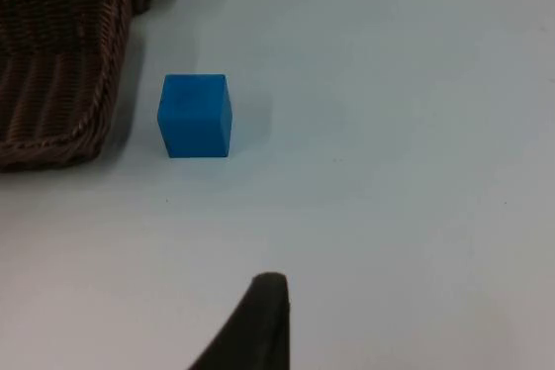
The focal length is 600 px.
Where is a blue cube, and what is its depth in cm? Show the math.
Position in the image: (195, 116)
Endpoints: (194, 74), (194, 157)
Size in pixels = 157 - 74 = 83 px
Actual size ≈ 6.8 cm
Distance from the camera = focal length × actual size / size in pixels = 600 × 6.8 / 83 = 49.2 cm
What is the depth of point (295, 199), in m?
0.473
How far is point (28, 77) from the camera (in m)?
0.545
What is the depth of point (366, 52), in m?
0.583
